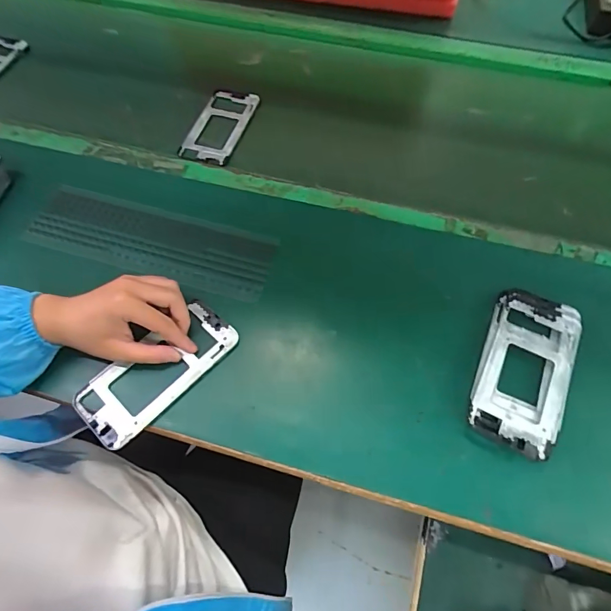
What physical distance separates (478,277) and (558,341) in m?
0.102

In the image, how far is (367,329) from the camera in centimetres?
43.7

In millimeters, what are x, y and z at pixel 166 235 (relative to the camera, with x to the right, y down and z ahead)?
(-171, -86, 489)

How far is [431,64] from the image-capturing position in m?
0.681

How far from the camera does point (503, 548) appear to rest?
1.486ft

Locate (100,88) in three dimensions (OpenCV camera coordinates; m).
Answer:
(-0.354, -0.375, 0.686)

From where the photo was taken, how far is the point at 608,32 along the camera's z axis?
67.7cm

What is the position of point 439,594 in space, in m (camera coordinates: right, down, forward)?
(0.148, 0.318, 0.438)

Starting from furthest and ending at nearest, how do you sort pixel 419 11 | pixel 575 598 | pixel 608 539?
1. pixel 419 11
2. pixel 575 598
3. pixel 608 539

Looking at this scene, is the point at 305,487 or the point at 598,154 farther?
the point at 305,487

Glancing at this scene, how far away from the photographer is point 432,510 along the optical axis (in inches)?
13.66

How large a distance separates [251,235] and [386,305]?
186 mm

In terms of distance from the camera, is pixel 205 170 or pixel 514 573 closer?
pixel 514 573

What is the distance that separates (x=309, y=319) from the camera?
444 millimetres

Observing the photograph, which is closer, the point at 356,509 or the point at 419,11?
the point at 419,11

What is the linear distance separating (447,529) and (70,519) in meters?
0.393

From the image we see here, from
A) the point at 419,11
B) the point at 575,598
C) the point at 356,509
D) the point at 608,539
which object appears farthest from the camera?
the point at 356,509

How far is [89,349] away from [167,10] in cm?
73.7

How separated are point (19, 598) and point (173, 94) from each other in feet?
2.305

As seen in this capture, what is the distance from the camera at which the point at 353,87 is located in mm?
687

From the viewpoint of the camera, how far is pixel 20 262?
457 mm

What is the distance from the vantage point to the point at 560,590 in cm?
43.1

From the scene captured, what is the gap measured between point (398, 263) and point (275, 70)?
0.470m
